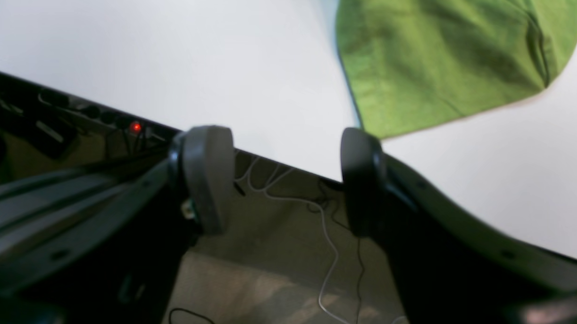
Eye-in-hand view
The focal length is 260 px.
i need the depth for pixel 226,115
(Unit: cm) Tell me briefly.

Pixel 226,115 appears at a camera distance of 15.4 centimeters.

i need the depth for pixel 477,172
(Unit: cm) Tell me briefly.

Pixel 477,172 appears at a camera distance of 18.0 centimeters.

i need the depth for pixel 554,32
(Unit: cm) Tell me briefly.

Pixel 554,32 appears at a camera distance of 16.8 centimeters.

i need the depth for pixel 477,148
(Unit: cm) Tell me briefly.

Pixel 477,148 appears at a camera distance of 17.7 centimeters.

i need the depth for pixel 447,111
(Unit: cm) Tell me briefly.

Pixel 447,111 appears at a camera distance of 17.0 centimeters.

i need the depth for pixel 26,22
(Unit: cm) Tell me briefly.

Pixel 26,22 appears at a camera distance of 13.3 centimeters.

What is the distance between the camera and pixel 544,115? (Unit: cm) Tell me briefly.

Along the camera's viewing axis, pixel 544,115 is 18.2 centimeters out.

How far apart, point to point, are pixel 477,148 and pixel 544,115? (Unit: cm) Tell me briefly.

Taking depth into account, pixel 477,148 and pixel 544,115 are 5.7 centimeters apart.

